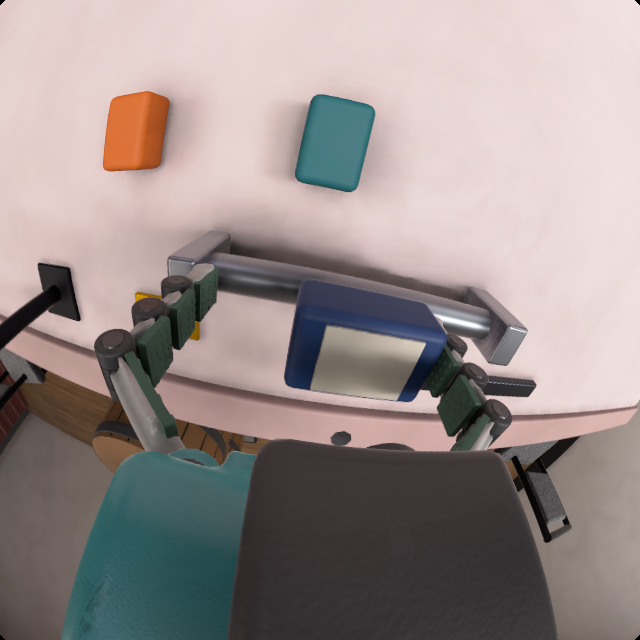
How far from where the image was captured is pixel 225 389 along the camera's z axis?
0.904 ft

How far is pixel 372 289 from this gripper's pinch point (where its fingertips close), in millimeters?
41

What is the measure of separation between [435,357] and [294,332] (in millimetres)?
65

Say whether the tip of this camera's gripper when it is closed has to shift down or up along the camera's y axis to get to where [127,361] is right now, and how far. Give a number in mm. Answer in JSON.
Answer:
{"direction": "down", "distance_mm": 21}

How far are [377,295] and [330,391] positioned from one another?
5.1 cm

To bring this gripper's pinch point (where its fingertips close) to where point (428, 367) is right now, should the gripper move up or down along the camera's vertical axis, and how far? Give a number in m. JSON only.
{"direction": "down", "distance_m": 0.030}

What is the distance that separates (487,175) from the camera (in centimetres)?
16.7

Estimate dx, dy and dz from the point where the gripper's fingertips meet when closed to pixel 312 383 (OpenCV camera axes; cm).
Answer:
(-0.3, 3.7, -2.9)

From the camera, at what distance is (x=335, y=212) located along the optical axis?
189 millimetres

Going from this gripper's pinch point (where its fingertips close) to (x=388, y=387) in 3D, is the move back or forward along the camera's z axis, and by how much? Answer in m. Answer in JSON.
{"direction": "back", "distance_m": 0.027}

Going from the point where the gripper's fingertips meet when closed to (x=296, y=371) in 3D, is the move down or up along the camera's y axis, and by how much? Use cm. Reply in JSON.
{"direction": "down", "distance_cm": 3.1}

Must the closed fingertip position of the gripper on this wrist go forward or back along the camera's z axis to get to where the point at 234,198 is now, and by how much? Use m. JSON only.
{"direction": "forward", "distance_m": 0.033}

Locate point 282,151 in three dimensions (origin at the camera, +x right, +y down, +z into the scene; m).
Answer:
(-0.027, -0.120, 0.165)

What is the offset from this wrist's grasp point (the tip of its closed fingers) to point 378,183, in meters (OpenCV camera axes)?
(0.043, -0.092, 0.028)

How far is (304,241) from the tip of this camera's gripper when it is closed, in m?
0.074

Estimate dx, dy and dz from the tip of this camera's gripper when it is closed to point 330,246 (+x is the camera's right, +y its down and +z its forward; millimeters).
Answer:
(8, -49, 53)

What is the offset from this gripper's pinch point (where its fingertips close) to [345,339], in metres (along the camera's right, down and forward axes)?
(0.011, 0.016, -0.041)

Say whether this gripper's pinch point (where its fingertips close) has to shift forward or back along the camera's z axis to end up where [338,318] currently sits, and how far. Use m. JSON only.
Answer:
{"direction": "back", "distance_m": 0.043}

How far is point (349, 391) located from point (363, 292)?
48 millimetres

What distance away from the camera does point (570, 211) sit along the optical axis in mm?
171
